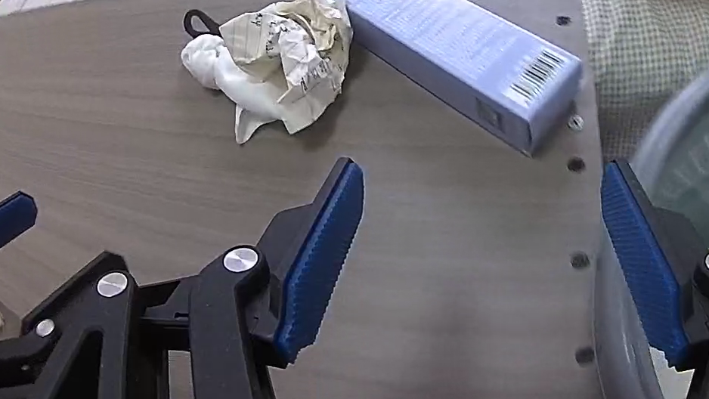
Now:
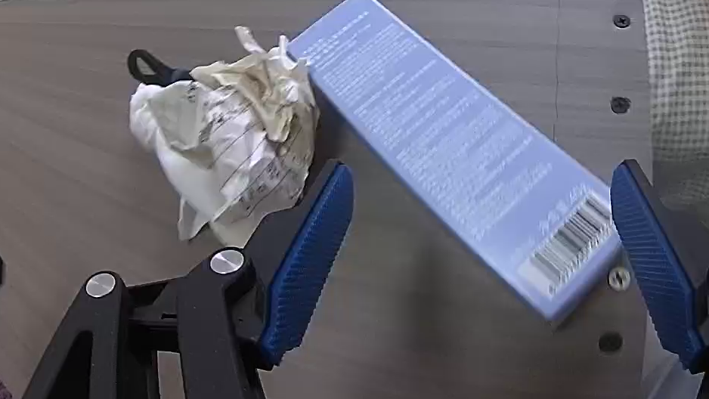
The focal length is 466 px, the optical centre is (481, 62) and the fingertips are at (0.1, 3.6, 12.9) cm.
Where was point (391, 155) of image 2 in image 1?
[410, 41]
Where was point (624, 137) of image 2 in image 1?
[567, 41]
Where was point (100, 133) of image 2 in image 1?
[144, 88]
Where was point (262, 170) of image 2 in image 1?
[316, 65]
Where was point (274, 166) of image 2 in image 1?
[323, 64]
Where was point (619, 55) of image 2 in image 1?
out of view
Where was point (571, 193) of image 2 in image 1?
[532, 50]
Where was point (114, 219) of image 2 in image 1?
[165, 145]
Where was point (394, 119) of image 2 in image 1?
[410, 22]
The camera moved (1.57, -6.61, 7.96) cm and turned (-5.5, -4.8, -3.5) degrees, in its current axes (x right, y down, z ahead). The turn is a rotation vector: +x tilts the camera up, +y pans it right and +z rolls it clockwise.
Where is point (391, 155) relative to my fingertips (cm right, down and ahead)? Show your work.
Match in image 1: (410, 41)
Lens distortion: small
Without the rotation = (410, 41) rotated by (5.5, 4.8, 3.5) degrees = (452, -7)
Parallax in y = -7 − 155 = -162 px
Pixels from centre = -7 − 62 = -69 px
Depth = (focal length × move down − pixels from centre × move ahead) / parallax = (466 × (-6.61) − (-69) × 7.96) / (-162) = (-3080.26 − (-549.24)) / (-162) = -2531.02 / (-162) = 15.6 cm
Right of the camera = (x − centre x) × depth / focal length = (391 − 481) × 15.6 / 466 = -3.0 cm
Down from the camera = (y − centre y) × depth / focal length = (155 − 62) × 15.6 / 466 = 3.1 cm
From the fingertips = (right, down, depth) − fingertips = (-3.0, 3.1, 15.6) − (0.1, 3.6, 12.9) = (-3.1, -0.5, 2.7) cm
Between the fingers? no
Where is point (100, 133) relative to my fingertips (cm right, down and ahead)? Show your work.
Match in image 1: (144, 88)
Lens distortion: too large to triangulate
Estimated depth ≈ 21.0 cm
Right of the camera ≈ -23.2 cm
Down from the camera ≈ 4.3 cm
From the fingertips = (right, down, depth) − fingertips = (-23.2, 4.3, 21.0) − (0.1, 3.6, 12.9) = (-23.3, 0.7, 8.1) cm
Between the fingers? no
